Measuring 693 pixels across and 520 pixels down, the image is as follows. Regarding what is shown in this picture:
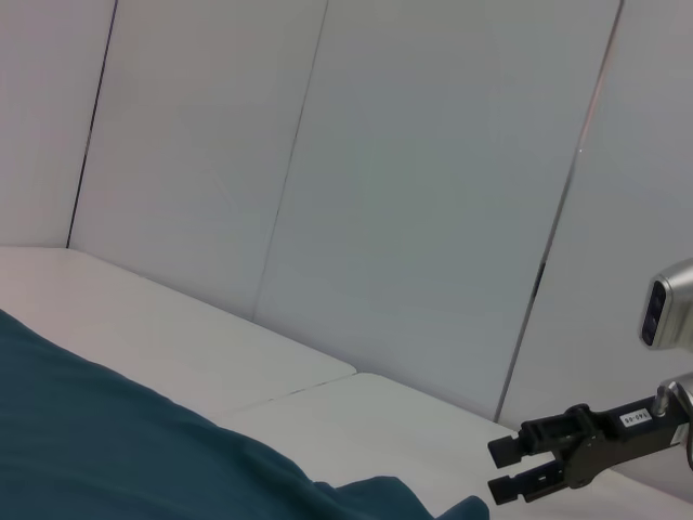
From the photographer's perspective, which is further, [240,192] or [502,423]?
[240,192]

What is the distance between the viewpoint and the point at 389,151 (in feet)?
2.92

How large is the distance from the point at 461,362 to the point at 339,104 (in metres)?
0.39

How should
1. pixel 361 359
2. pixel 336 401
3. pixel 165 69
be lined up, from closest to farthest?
pixel 336 401 → pixel 361 359 → pixel 165 69

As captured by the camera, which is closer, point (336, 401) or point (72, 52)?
point (336, 401)

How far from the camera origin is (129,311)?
865 mm

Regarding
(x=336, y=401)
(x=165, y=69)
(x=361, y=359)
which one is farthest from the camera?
(x=165, y=69)

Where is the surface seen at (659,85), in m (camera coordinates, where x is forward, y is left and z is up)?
(0.745, -0.358, 0.201)

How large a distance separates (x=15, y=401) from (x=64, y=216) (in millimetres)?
647

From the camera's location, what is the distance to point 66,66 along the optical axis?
3.409 ft

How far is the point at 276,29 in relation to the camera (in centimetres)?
96.3

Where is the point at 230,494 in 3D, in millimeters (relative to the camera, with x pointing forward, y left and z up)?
(469, 77, -162)

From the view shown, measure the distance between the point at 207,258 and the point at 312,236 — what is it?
0.19 meters

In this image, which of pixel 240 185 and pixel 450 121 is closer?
pixel 450 121

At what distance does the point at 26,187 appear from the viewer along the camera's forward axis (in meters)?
1.04

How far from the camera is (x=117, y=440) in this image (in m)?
0.51

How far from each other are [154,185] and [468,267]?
0.53 m

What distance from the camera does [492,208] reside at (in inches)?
32.55

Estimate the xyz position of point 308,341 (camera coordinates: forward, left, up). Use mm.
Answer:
(940, 44, -110)

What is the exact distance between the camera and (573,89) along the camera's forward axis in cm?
78.6

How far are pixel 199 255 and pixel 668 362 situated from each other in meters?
0.66

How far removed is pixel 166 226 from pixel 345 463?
600 millimetres

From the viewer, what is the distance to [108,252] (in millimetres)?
1108
